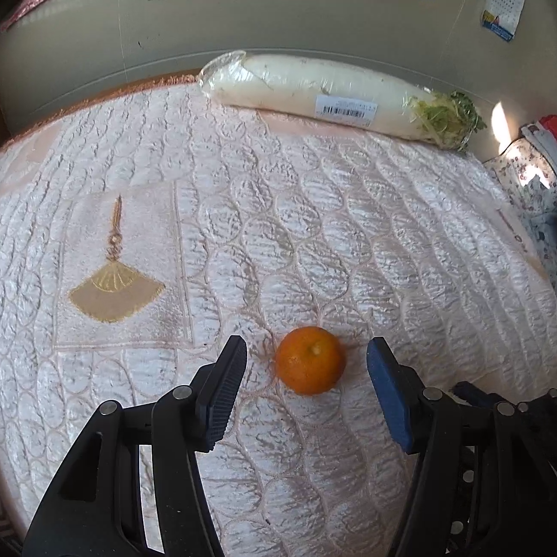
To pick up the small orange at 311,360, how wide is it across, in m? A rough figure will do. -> roughly 0.03 m
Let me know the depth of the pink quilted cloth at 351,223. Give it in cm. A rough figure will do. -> Close to 19 cm.
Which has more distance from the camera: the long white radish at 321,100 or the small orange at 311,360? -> It's the long white radish.
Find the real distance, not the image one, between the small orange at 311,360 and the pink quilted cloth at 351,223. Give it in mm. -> That's roughly 111 mm.
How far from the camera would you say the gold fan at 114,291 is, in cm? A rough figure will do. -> About 13 cm.
